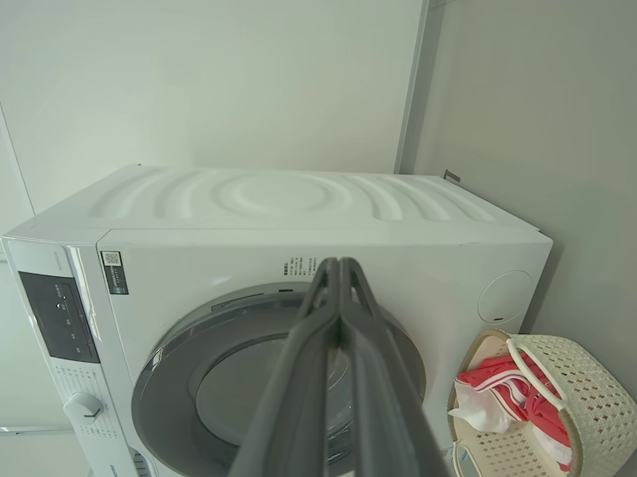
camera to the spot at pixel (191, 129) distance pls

I'd say 937 mm.

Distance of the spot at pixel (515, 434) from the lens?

Estimated at 511 mm.

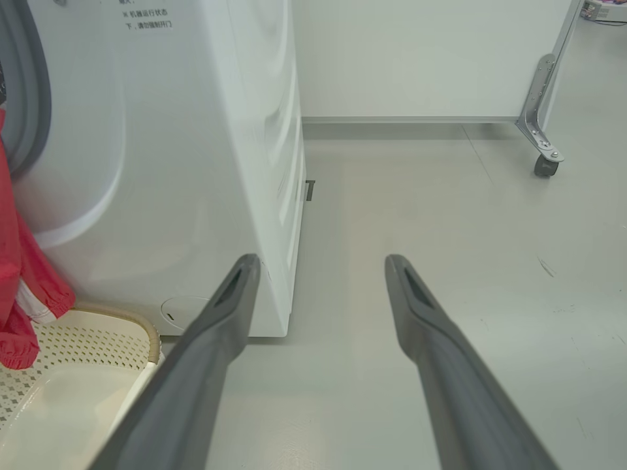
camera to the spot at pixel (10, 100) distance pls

I'd say 244 mm.

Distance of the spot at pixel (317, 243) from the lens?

Estimated at 644 mm.

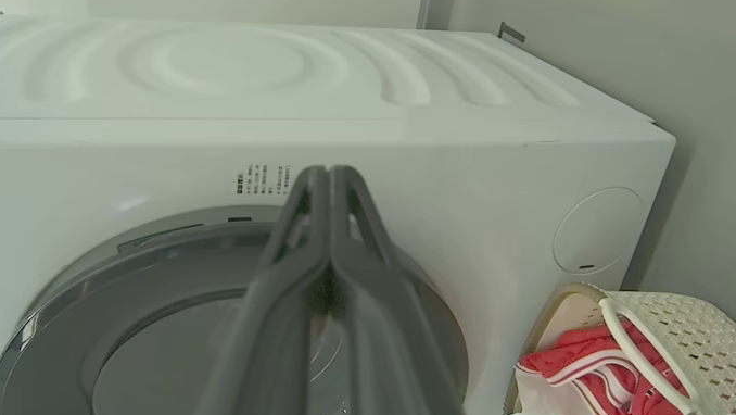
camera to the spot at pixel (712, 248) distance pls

I'd say 535 mm.

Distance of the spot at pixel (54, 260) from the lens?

Estimated at 445 mm.

